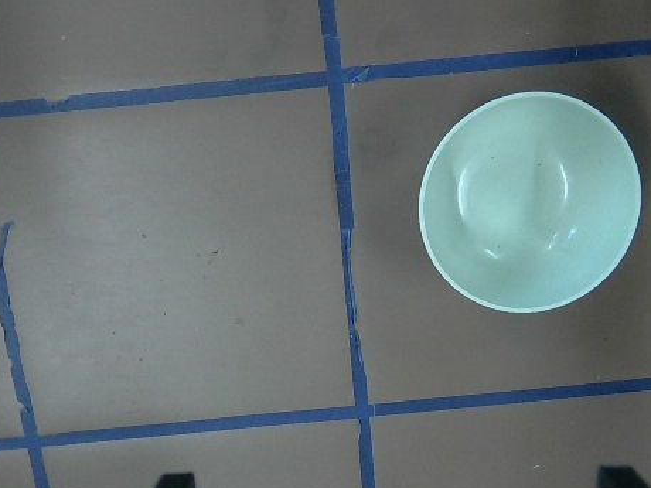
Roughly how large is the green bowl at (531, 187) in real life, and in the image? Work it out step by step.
Real span ≈ 13.5 cm
Edge pixels: (419, 202), (640, 202)
Apparent span = 640 - 419 = 221 px
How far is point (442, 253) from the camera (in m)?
0.423
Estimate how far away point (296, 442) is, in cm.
49.5
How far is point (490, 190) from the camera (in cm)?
45.1
